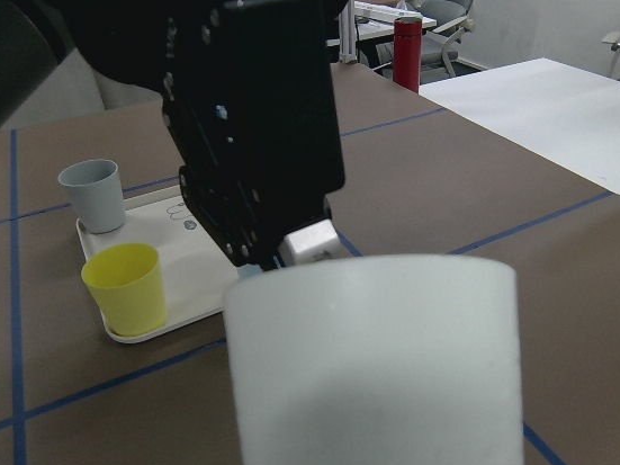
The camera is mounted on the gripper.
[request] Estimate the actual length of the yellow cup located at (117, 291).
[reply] About 9.8 cm, I think.
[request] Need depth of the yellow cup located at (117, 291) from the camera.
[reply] I'd estimate 51.0 cm.
